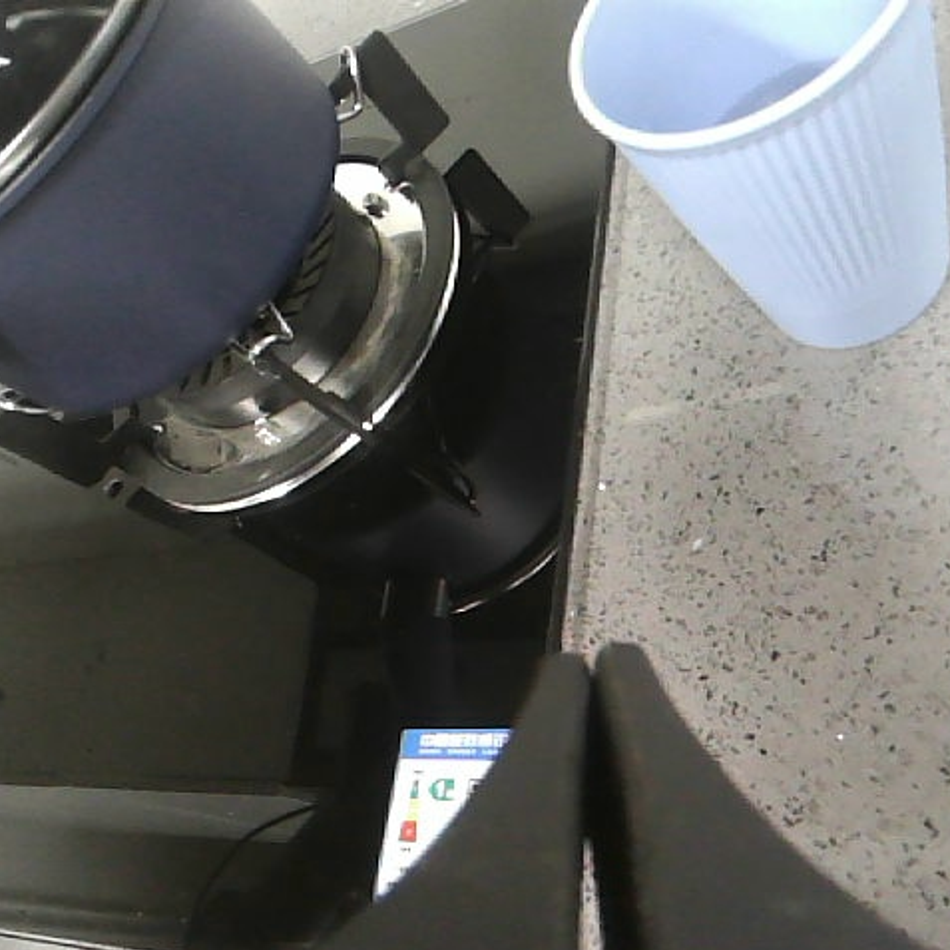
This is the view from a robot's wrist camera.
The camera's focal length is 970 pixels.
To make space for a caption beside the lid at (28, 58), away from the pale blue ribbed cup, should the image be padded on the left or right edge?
Left
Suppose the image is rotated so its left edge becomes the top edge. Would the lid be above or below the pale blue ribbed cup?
Above
